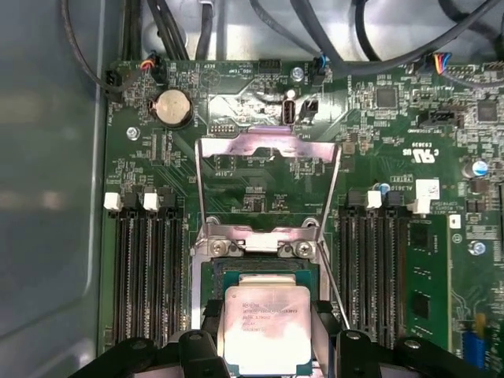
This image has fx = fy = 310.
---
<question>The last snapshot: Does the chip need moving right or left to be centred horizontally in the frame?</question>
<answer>left</answer>
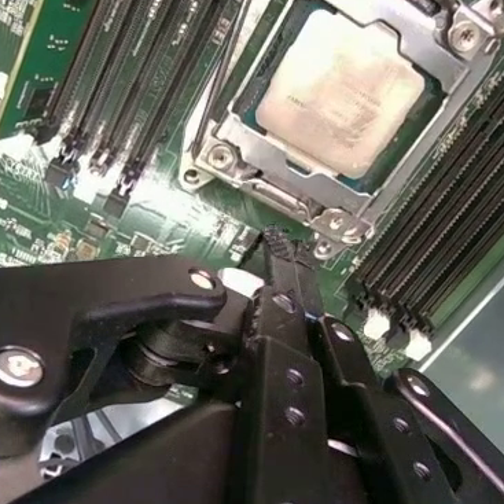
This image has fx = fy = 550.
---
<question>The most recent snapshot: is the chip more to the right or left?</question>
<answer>right</answer>
